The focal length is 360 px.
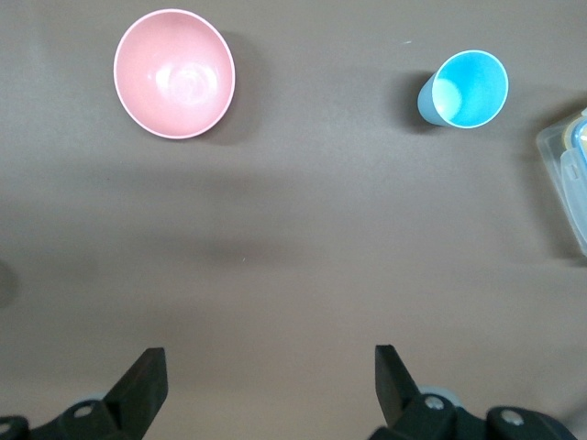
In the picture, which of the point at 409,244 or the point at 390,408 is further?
the point at 409,244

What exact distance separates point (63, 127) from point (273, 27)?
0.29m

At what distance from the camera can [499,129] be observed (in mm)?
442

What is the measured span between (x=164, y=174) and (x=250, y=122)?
131mm

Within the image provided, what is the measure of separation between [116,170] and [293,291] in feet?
0.92

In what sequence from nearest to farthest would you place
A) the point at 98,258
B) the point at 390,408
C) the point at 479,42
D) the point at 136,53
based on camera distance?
the point at 390,408 → the point at 136,53 → the point at 479,42 → the point at 98,258

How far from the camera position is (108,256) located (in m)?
0.48

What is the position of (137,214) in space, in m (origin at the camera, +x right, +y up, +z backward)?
(-0.210, 0.010, -0.468)

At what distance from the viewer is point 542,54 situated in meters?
0.42

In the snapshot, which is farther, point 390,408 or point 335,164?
point 335,164

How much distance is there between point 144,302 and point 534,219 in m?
0.54

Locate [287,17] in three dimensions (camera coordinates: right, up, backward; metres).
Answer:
(-0.010, 0.244, -0.422)

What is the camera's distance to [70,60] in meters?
0.43

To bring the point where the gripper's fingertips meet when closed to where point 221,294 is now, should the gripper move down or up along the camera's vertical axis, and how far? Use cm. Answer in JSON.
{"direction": "down", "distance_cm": 4.1}

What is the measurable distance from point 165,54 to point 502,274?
0.51 meters

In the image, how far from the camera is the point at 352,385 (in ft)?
1.67

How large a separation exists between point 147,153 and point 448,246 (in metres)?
0.41

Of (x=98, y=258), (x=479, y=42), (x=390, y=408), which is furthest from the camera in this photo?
(x=98, y=258)

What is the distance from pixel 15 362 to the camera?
1.679 feet

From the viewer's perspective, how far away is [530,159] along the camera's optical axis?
44.8 cm

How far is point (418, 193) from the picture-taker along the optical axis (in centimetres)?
45.8

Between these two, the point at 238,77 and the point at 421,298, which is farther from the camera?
the point at 421,298

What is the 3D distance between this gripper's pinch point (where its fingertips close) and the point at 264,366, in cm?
37.4

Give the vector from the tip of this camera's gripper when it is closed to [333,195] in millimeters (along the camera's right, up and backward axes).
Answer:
(59, 93, -295)

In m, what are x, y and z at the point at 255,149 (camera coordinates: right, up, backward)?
(-0.051, 0.091, -0.450)

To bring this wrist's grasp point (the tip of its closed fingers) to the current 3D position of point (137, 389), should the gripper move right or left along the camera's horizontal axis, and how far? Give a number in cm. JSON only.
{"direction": "left", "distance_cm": 4.4}

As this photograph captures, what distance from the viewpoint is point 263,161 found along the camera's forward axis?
45.3cm
